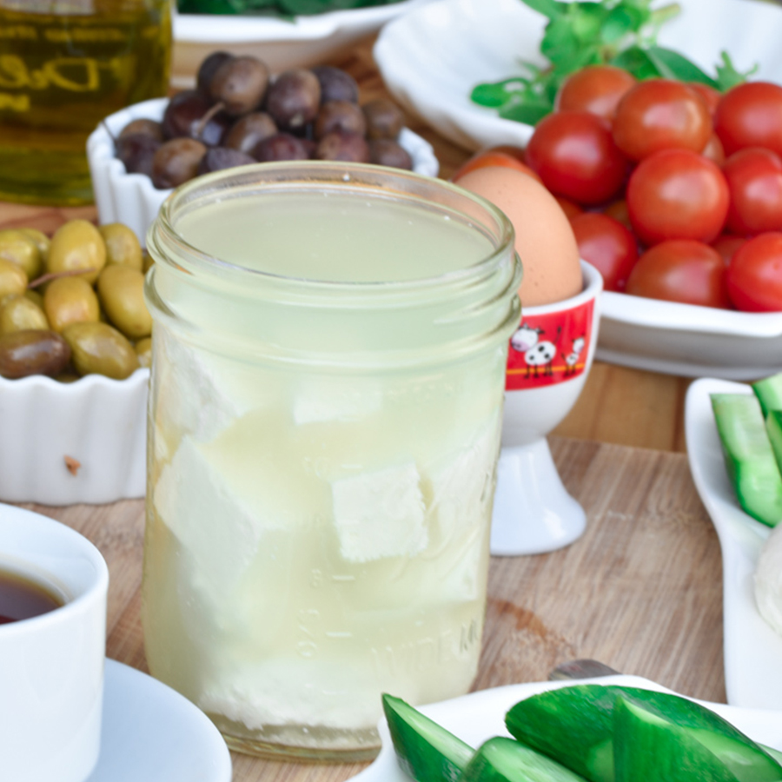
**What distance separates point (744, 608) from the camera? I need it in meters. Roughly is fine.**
Approximately 0.44 m

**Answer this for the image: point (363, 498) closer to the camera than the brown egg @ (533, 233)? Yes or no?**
Yes

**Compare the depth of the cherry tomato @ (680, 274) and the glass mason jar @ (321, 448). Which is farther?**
The cherry tomato

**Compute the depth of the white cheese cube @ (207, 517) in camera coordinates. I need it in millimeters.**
Approximately 378 mm

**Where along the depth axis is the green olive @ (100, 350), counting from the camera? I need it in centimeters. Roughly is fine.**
Approximately 49 cm

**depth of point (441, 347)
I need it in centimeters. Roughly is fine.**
Approximately 36 cm

